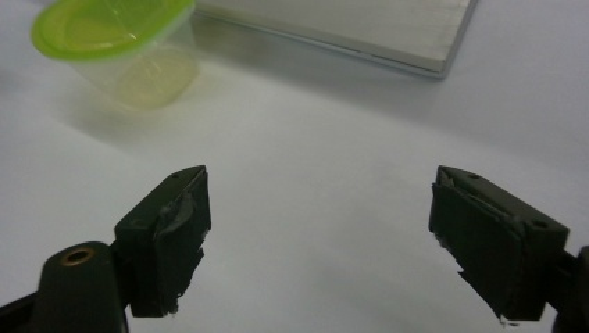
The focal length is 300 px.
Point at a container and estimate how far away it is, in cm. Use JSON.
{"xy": [124, 39], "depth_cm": 17.9}
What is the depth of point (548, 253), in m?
0.06
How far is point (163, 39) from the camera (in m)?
0.18
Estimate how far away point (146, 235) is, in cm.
6.5
